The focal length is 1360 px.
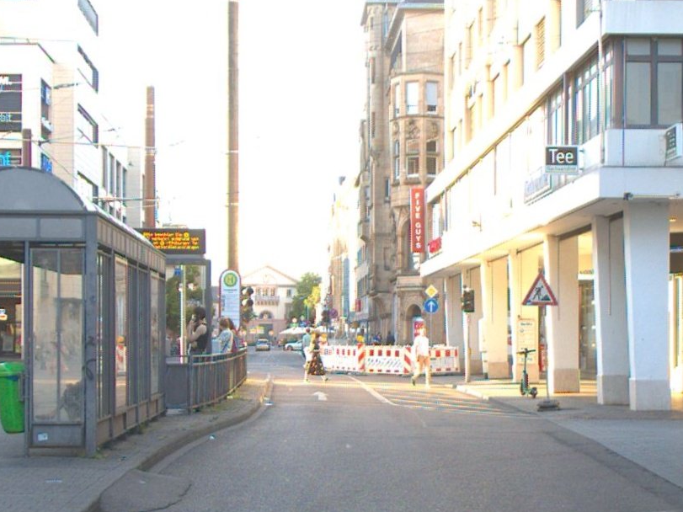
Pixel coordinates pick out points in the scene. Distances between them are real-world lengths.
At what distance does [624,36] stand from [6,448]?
17.3 m

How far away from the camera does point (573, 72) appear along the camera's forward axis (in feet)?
106

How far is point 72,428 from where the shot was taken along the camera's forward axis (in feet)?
48.6

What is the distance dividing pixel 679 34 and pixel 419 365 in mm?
27565

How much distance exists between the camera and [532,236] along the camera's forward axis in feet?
128

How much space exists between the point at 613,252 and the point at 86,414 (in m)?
19.4

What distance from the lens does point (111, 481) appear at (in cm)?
1261

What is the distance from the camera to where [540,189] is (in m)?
34.2

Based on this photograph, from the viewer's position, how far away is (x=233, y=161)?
46.9 metres

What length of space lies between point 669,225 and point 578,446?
56.0 ft

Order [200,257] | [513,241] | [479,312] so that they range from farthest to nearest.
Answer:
[479,312]
[513,241]
[200,257]

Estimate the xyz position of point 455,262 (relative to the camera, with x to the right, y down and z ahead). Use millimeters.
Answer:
(4385, 244, 52621)

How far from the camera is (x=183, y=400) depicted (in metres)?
22.8

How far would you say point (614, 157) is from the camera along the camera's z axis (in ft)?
92.2

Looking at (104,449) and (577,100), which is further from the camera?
(577,100)

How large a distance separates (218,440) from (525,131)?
71.0 ft

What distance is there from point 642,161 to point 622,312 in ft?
15.9

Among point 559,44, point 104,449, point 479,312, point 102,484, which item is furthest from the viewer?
point 479,312

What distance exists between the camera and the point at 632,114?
28.4 metres

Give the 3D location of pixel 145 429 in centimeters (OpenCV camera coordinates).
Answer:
(-272, 229, 1871)

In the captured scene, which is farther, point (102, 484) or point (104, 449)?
point (104, 449)

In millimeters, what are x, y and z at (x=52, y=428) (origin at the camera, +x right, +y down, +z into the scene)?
(-3162, 1797, 14803)
